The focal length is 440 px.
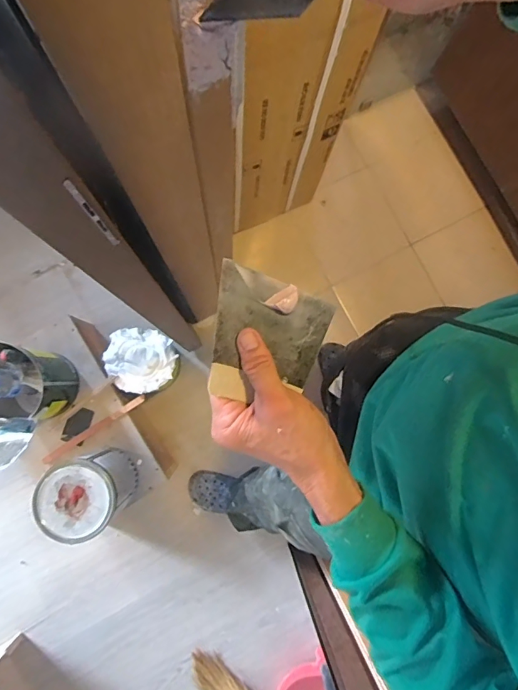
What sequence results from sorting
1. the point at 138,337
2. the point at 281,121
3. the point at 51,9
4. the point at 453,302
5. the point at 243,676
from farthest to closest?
the point at 453,302
the point at 243,676
the point at 138,337
the point at 281,121
the point at 51,9

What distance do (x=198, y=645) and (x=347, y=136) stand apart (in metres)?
1.677

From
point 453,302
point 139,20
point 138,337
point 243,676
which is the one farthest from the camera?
point 453,302

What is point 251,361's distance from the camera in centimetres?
32.7

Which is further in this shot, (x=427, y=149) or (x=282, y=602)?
(x=427, y=149)

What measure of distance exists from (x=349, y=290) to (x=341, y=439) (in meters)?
0.966

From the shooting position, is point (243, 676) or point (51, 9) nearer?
point (51, 9)

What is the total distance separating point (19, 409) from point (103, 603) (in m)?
0.685

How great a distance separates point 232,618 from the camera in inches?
52.42

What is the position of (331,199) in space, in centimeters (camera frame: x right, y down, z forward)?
(24.7, -49.2, 147.2)

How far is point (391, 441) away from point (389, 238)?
1200 millimetres

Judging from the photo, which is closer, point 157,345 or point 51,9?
point 51,9

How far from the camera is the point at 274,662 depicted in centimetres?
129.4

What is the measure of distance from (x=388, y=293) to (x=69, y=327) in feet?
3.280

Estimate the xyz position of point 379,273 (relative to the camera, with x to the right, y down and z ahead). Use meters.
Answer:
(0.410, -0.245, 1.485)

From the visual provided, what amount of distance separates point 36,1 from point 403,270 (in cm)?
140.6

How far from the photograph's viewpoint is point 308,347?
370mm

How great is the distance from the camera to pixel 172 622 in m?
1.337

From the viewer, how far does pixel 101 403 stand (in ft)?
3.738

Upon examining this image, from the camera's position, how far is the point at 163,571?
1.370 meters

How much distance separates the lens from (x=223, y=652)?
130.7 cm

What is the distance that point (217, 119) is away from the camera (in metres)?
0.425

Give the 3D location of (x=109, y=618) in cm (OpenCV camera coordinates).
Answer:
(-44.6, 81.7, 133.3)
